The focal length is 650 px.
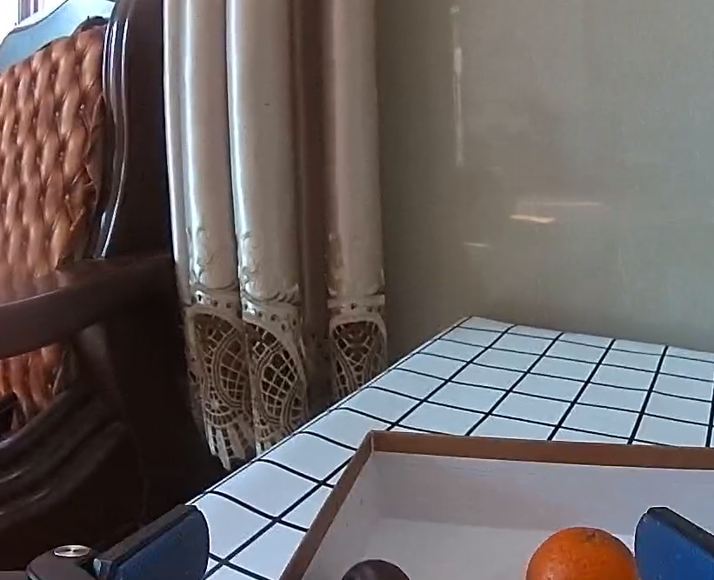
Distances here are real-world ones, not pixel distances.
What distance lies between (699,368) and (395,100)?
38.9cm

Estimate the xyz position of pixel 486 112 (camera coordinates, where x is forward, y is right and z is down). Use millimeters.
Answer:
(597, 120, -170)

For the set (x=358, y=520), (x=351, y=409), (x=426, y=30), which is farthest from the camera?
(x=426, y=30)

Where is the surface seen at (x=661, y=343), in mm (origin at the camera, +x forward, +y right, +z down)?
(545, 275, 45)

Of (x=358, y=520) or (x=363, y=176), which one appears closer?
(x=358, y=520)

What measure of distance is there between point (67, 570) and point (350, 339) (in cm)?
54.3

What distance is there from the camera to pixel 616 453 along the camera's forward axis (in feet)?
0.851

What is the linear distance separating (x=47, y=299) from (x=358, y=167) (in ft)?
1.020

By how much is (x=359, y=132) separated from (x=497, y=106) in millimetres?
132

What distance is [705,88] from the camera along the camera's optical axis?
0.483 m

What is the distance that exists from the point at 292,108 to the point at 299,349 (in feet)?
0.729

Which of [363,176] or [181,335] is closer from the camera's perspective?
[363,176]

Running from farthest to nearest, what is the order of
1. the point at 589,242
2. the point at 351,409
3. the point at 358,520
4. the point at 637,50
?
the point at 589,242
the point at 637,50
the point at 351,409
the point at 358,520

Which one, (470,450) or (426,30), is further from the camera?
(426,30)

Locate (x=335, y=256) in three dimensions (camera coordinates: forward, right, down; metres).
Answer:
(0.612, -0.021, -0.032)

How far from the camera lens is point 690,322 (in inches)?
20.77

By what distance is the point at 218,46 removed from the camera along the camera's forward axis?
1.831 ft

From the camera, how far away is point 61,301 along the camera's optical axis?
56.2 cm

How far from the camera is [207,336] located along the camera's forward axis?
0.626 meters

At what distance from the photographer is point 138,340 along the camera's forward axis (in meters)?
0.660

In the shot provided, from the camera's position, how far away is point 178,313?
0.679m

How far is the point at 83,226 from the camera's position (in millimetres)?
678

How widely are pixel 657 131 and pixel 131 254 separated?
20.99 inches
